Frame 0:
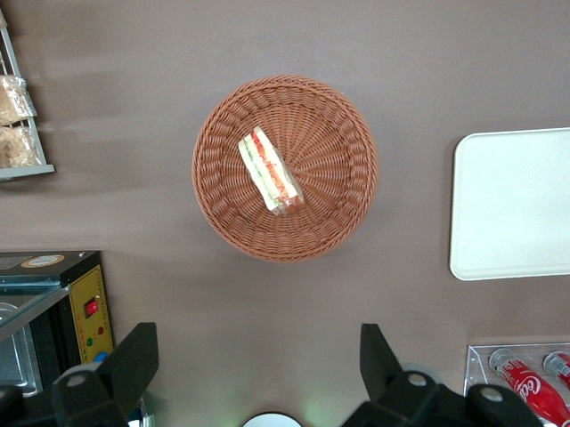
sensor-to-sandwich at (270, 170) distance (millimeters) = 504
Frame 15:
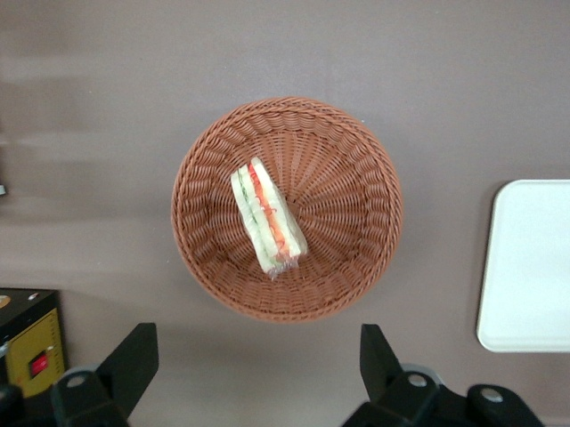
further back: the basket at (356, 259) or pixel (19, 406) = basket at (356, 259)
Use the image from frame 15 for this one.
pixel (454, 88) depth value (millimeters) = 454
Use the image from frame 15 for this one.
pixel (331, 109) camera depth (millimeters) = 407
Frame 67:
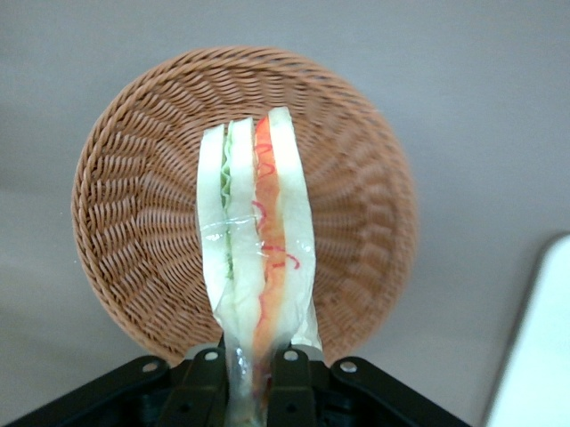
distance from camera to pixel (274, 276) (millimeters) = 135
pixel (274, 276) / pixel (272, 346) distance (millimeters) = 26
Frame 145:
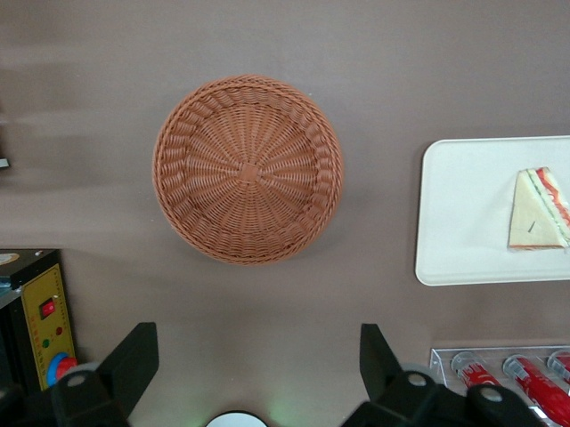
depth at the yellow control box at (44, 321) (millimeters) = 569
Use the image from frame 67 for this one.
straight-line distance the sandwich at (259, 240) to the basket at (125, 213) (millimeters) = 235
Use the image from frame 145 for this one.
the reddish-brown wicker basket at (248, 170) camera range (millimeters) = 569
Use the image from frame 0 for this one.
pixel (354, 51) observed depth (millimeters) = 556
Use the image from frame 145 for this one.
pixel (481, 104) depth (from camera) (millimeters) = 566
